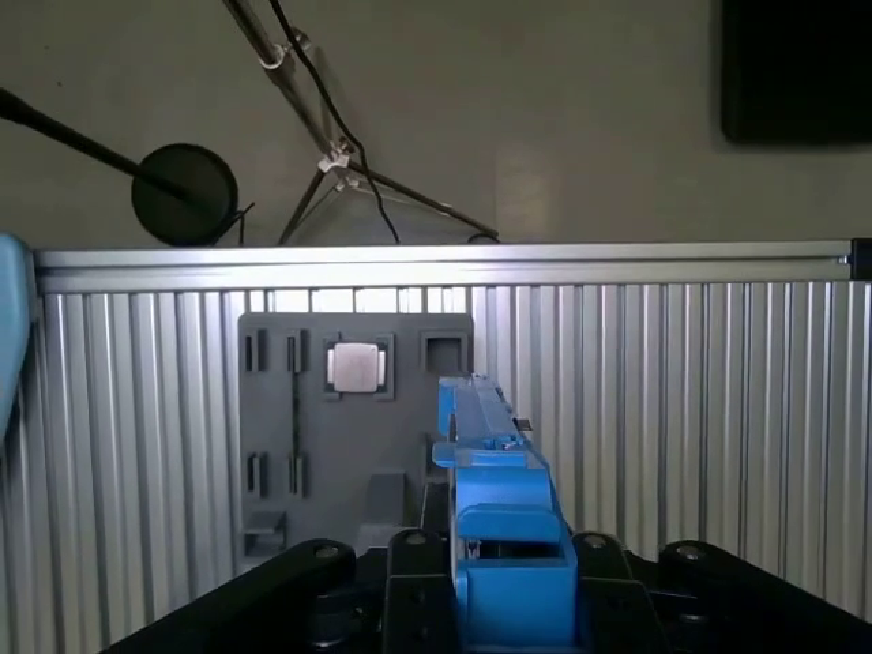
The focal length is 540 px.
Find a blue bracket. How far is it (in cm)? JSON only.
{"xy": [515, 564], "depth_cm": 9.7}
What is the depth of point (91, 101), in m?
1.227
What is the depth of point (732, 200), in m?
1.331
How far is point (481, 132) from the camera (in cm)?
129.3
